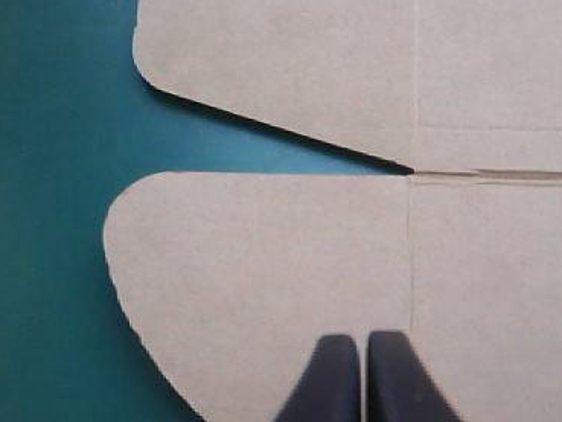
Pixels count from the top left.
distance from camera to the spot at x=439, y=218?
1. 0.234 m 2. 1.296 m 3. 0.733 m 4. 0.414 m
1. 0.234 m

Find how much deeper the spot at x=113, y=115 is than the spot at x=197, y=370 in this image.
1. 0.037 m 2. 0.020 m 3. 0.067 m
1. 0.037 m

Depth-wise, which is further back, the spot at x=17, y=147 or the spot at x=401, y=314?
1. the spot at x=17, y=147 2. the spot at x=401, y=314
1. the spot at x=17, y=147

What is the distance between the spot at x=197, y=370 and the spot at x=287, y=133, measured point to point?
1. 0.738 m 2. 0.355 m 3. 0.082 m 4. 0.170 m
3. 0.082 m

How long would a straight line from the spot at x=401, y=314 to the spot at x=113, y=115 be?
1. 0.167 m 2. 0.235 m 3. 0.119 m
3. 0.119 m

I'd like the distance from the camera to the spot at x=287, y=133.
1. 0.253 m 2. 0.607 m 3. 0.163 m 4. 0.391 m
1. 0.253 m

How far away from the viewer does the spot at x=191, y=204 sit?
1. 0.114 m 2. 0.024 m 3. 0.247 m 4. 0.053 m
3. 0.247 m

